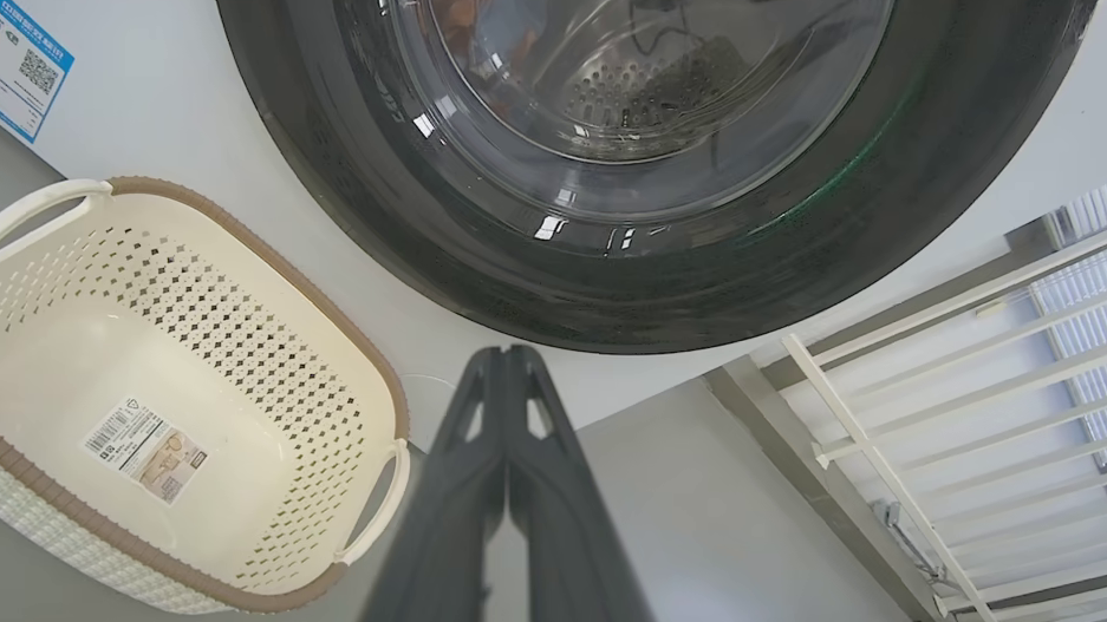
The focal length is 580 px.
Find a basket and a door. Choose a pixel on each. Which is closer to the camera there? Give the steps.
Basket: pixel (240, 321), depth ~ 48.1 cm
Door: pixel (323, 146), depth ~ 36.9 cm
Depths: 36.9 < 48.1
Closer: door
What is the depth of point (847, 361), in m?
1.365
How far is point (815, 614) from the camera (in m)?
1.227
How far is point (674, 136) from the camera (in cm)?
39.5
